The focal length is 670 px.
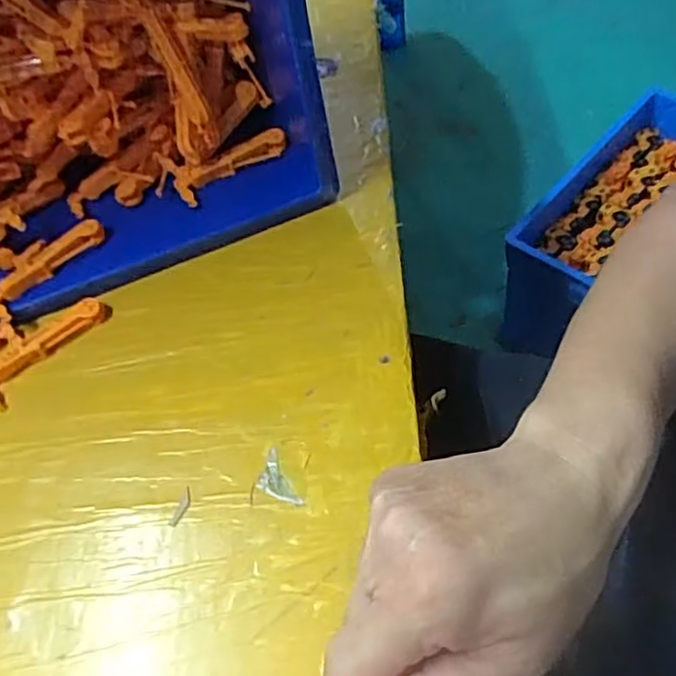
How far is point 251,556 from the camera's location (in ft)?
1.250

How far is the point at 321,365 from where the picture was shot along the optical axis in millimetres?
453

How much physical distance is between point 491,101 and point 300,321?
5.010ft

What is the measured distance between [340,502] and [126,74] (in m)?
0.361

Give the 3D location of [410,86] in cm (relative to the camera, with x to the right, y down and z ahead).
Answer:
(19.8, -65.3, 177.0)

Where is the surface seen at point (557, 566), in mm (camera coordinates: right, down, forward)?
(78, 81, 225)

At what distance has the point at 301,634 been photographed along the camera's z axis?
1.154 feet

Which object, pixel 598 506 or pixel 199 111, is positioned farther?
pixel 199 111

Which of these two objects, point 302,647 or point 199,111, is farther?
point 199,111

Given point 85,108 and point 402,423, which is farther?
point 85,108

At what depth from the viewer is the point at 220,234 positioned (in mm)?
529

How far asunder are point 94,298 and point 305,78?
22.0cm

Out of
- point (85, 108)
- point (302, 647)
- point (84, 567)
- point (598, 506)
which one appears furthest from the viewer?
point (85, 108)

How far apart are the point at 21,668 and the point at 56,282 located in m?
0.266

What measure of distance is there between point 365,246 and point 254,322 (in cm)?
10.4

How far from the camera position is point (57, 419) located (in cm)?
45.9

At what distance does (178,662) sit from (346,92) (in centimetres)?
50.0

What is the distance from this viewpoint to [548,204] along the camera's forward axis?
1133mm

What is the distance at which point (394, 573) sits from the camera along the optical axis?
8.90 inches

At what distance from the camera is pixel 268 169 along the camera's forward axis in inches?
22.07

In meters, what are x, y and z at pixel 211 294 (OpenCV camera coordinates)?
(-0.092, -0.031, 0.509)

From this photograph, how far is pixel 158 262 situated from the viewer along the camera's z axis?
0.525 m

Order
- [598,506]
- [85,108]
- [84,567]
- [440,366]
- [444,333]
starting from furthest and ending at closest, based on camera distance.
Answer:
[444,333] > [440,366] > [85,108] > [84,567] > [598,506]
